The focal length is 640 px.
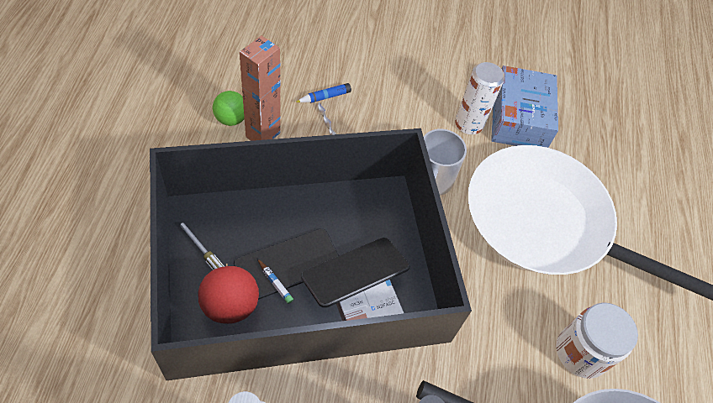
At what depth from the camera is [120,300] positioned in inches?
36.05

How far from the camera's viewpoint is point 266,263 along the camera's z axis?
3.139 feet

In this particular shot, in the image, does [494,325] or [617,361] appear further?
[494,325]

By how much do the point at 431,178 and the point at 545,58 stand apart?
0.486m

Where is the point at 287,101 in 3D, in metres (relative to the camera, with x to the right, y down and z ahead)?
(-0.121, -0.178, 1.140)

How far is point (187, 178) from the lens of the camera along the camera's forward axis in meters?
0.978

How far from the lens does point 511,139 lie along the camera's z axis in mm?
1124

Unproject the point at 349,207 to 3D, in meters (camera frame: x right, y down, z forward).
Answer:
(-0.011, 0.010, 1.032)

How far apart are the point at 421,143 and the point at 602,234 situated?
33.1 cm

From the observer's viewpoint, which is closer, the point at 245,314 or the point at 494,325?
the point at 245,314

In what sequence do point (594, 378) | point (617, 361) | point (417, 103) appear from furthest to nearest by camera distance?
point (417, 103), point (594, 378), point (617, 361)

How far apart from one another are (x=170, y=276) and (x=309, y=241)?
0.211 m

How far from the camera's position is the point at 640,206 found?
1094 mm

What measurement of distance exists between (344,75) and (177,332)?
55.4 cm

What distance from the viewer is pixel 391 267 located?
94.1 cm

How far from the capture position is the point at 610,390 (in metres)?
0.797

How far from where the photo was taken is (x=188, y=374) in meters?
0.855
